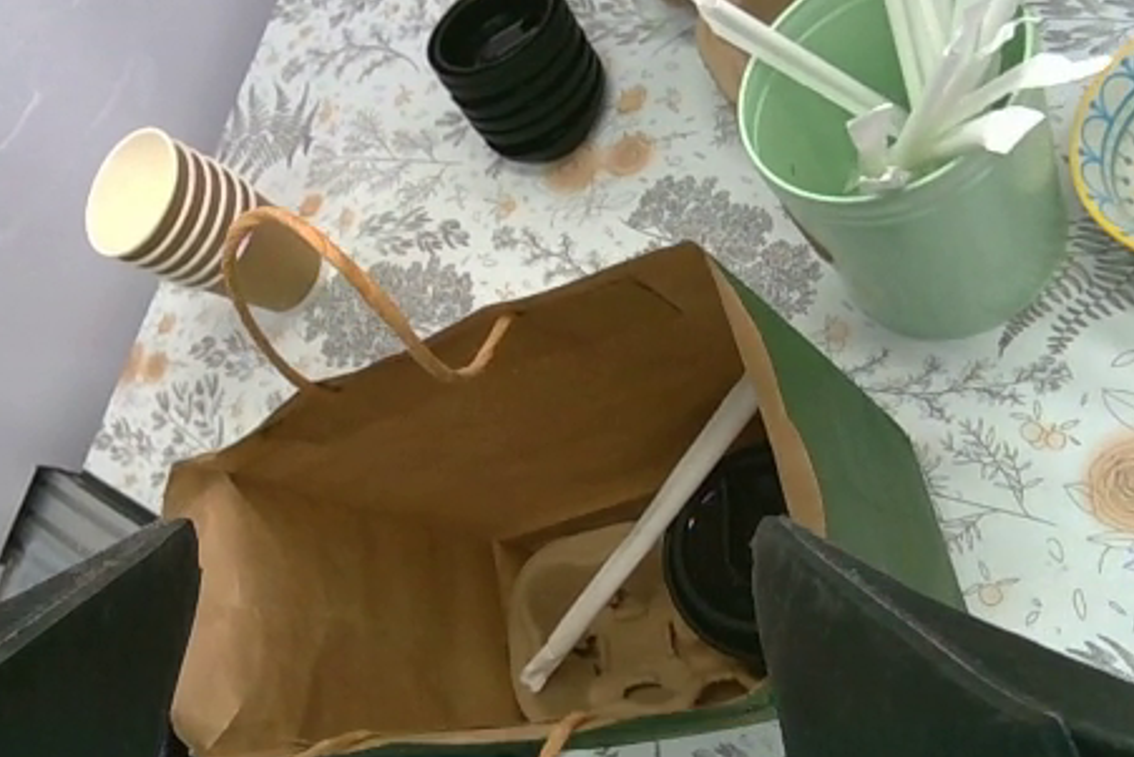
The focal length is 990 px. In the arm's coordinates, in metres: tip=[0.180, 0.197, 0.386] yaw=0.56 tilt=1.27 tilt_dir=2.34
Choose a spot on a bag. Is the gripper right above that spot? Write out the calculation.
Bag: at (370, 526)
Spot straight below the gripper: (950, 687)
Gap right in the image ≈ -0.199 m
Gap up in the image ≈ 0.067 m
Image right, in the arm's axes = (cos(yaw), sin(yaw)) = (cos(0.56), sin(0.56)) = (0.847, 0.531)
Image up, in the arm's axes = (-sin(yaw), cos(yaw)) = (-0.531, 0.847)
Move = gap right × image right + gap up × image up = -0.199 × (0.847, 0.531) + 0.067 × (-0.531, 0.847) = (-0.204, -0.049) m
Target = tip + move = (0.180, 0.197) + (-0.204, -0.049) = (-0.024, 0.148) m
Length of the move = √((-0.204)² + (-0.049)²) = 0.210 m
Lined up (within 0.02 m)? 0.210 ≥ 0.02, so no
